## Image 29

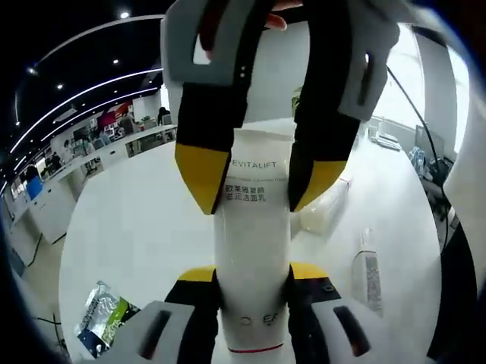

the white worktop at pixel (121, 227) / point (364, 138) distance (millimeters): 1152
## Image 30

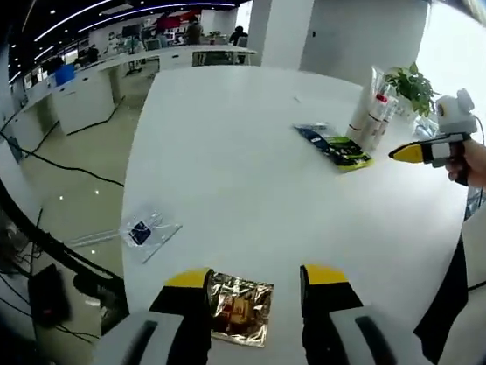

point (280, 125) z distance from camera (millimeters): 375
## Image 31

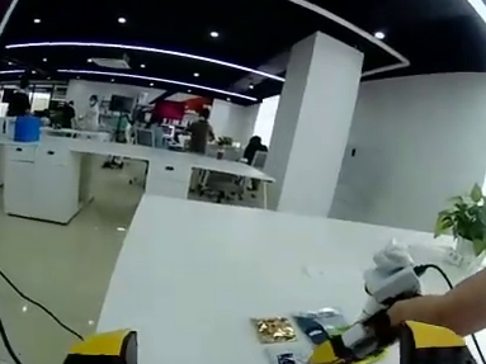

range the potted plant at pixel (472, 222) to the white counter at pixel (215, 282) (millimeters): 1110
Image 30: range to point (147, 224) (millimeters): 187
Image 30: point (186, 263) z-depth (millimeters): 163
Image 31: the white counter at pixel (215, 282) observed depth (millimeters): 507
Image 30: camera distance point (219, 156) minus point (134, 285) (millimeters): 144
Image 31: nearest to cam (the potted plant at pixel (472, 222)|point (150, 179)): potted plant at pixel (472, 222)
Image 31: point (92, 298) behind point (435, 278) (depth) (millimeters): 627
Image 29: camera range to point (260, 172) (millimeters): 92
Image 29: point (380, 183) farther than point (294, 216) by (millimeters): 86
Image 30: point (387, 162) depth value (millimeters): 329
